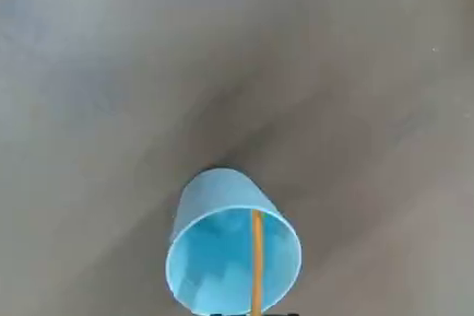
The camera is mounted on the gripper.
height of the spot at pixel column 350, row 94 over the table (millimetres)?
0
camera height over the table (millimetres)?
276
